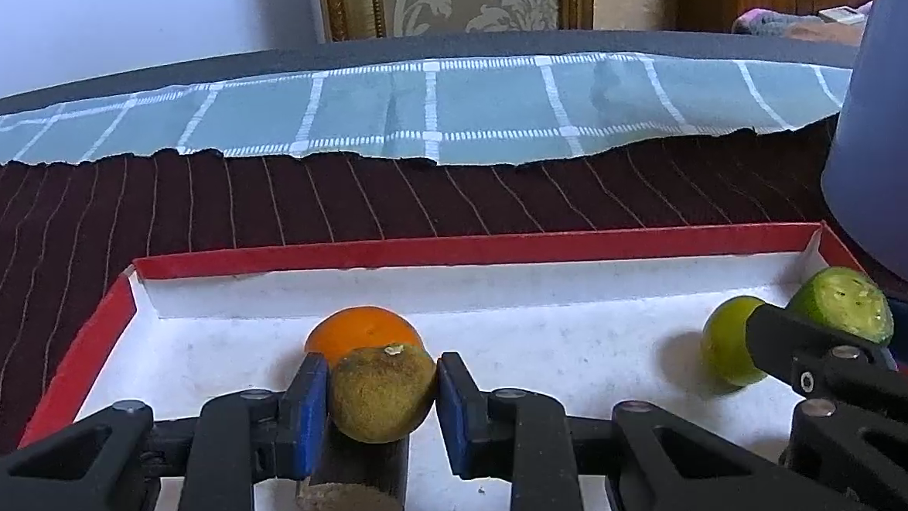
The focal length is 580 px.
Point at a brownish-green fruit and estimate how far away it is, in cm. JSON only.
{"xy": [380, 392], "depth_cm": 13.4}
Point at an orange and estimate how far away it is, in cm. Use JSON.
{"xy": [350, 329], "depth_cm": 19.4}
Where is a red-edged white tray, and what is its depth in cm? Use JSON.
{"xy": [595, 319], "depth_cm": 22.8}
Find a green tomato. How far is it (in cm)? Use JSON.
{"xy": [725, 350], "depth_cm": 18.0}
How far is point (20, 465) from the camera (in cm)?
7.0
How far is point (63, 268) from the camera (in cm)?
29.4
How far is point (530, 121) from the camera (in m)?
0.39
